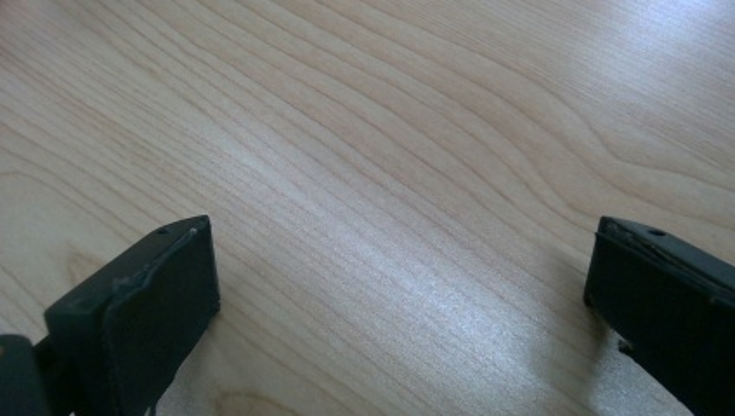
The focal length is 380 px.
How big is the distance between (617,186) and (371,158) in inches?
2.94

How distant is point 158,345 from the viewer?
6.5 cm

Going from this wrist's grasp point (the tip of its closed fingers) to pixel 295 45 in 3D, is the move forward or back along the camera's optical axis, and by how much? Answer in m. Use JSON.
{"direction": "forward", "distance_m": 0.025}

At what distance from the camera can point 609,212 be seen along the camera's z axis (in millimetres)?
109

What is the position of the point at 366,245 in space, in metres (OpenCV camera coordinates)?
(0.000, 0.010, 0.105)

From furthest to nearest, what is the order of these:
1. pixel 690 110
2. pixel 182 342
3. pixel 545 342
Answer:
pixel 690 110, pixel 545 342, pixel 182 342

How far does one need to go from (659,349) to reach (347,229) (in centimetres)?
7.3

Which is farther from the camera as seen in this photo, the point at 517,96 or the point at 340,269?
the point at 517,96

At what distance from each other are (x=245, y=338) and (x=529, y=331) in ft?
0.236

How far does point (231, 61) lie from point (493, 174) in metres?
0.099

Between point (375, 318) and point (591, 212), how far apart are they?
7.0cm

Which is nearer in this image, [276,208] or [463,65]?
[276,208]

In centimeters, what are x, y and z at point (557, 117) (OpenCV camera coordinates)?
(6.3, -3.0, 12.4)

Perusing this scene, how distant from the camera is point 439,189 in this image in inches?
4.42

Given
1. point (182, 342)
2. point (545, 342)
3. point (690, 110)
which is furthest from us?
point (690, 110)

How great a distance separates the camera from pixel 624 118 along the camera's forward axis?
123mm

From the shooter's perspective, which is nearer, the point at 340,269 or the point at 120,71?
the point at 340,269

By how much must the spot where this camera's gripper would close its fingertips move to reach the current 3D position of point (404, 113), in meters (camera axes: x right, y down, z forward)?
(0.004, -0.038, 0.012)

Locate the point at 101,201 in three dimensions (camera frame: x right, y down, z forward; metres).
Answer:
(-0.078, -0.002, 0.110)

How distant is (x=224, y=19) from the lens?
14.3cm

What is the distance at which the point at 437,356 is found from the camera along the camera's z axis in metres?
0.093

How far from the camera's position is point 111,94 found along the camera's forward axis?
0.419 ft

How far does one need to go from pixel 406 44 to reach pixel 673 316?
11.5 cm

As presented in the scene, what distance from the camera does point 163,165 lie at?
0.116 m

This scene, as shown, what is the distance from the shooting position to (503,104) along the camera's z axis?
0.414ft

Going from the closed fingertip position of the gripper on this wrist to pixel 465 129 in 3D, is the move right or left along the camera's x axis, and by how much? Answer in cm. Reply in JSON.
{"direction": "right", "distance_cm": 2.3}

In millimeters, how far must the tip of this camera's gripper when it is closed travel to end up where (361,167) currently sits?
22
